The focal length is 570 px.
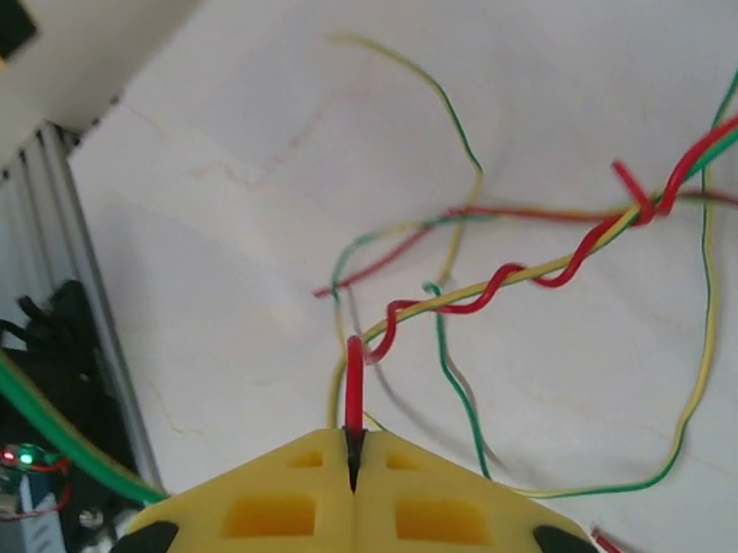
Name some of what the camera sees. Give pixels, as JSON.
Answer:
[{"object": "red wire", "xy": [353, 373]}]

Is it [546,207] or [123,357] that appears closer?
[546,207]

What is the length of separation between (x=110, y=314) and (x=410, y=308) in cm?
25.9

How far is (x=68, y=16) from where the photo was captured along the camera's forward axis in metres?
0.495

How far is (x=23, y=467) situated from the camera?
15.44 inches

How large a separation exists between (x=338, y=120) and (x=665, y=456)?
25.3 centimetres

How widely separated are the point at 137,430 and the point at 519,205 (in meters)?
0.283

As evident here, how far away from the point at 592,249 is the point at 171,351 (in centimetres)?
27.1

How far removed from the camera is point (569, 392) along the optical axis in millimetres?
248

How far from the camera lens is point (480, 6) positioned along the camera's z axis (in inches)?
12.78

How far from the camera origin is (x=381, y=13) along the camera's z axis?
1.190 ft

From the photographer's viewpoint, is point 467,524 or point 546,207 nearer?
point 467,524

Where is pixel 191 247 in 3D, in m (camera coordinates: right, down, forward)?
(-0.126, -0.021, 0.397)

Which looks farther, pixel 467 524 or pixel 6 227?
pixel 6 227

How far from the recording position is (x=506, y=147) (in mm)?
293

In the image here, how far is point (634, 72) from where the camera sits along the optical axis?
26.9 centimetres

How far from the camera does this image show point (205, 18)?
1.526 ft

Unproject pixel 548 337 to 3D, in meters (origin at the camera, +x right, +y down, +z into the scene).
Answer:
(0.080, 0.027, 0.258)
